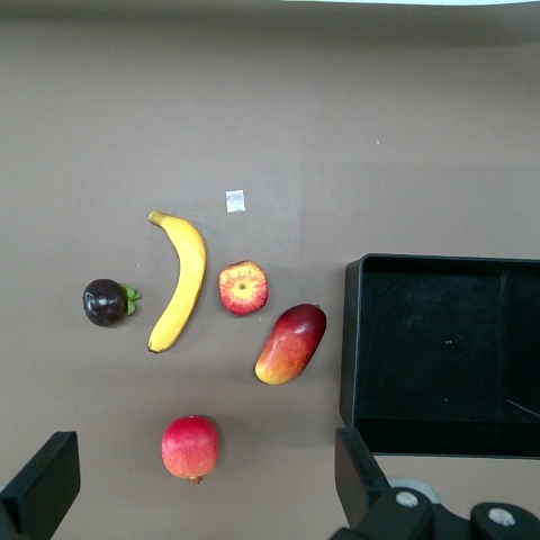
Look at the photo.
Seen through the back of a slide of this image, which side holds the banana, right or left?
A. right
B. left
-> A
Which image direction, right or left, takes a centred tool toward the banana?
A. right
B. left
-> B
